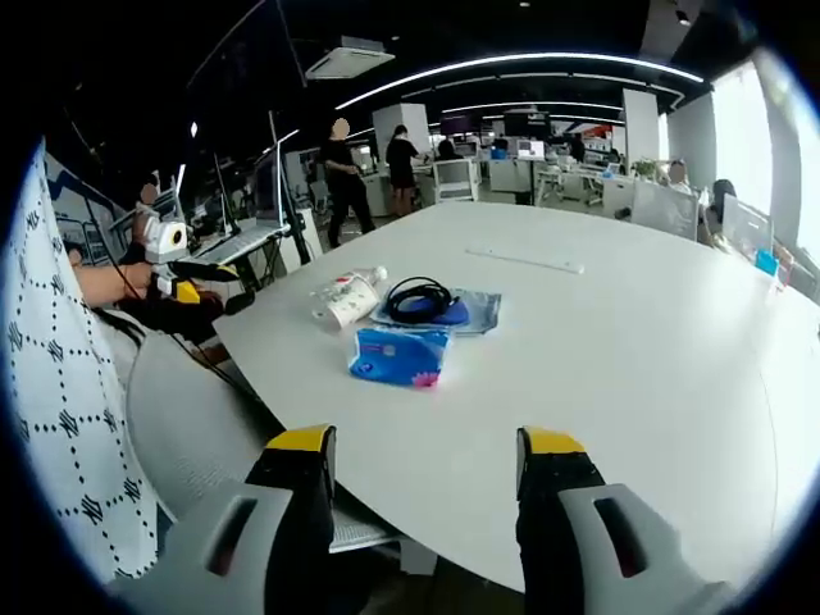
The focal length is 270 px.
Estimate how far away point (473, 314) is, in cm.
43.6
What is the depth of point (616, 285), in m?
0.46
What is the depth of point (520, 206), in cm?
106.0
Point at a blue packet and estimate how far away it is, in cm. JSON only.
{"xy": [393, 358], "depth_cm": 36.7}
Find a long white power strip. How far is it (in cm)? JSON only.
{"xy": [561, 265], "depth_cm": 55.8}
